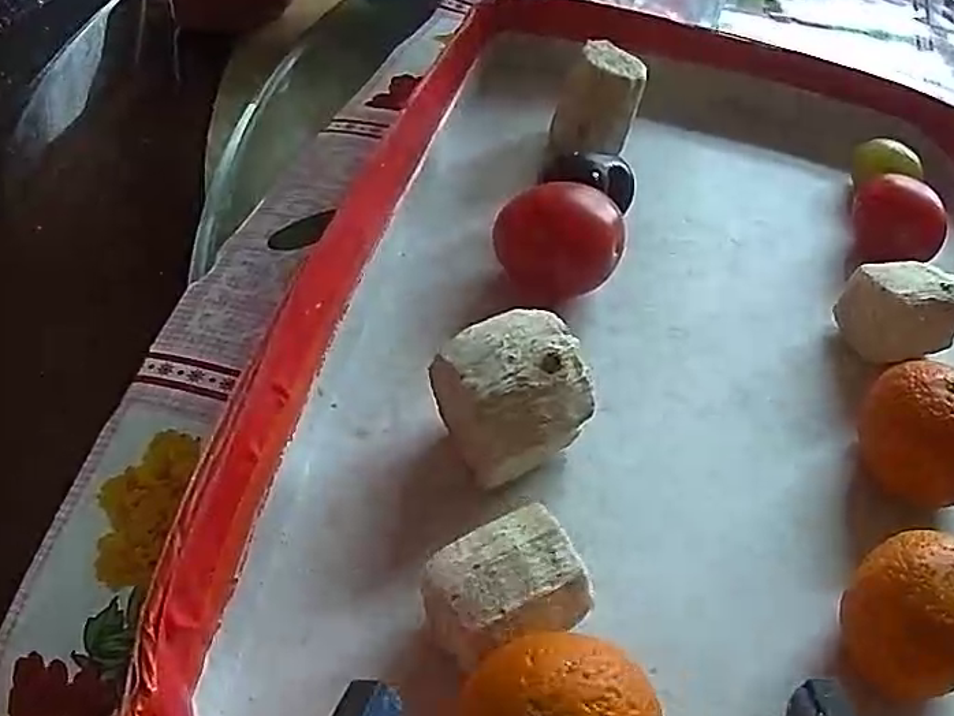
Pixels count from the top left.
**Let's figure out how wide the red tomato at 562,239 is.**
3.4 cm.

**Not the pixel distance, the real one: how far is the red-rimmed white tray at 714,504 from the red tomato at 562,239?**
7.7 cm.

